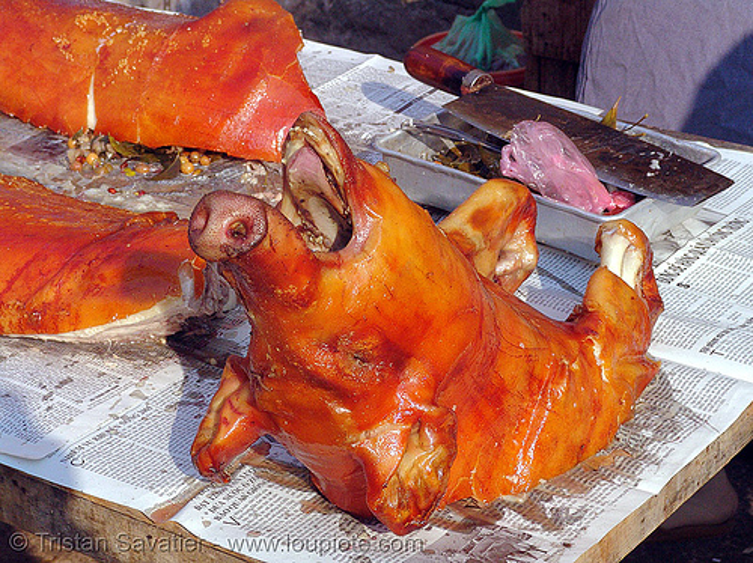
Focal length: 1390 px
1. What is the direct line distance between the pink plastic bag at [557, 169] and the metal cleaver at [582, 130], in metres?
~0.13 m.
2. Which one is less deep in the scene, the pink plastic bag at [557, 169] or the roasted piglet body at [411, 340]?
The roasted piglet body.
3. What's the straight distance from the rectangular metal tray at [550, 211] over to the roasted piglet body at [411, 340], in metres?
~0.40 m.
4. Can you tell how far the metal cleaver is from the camera, in metres?
~1.40 m.
5. What's the length of the vector from pixel [747, 428] to pixel [669, 291], in metres?
~0.19 m.
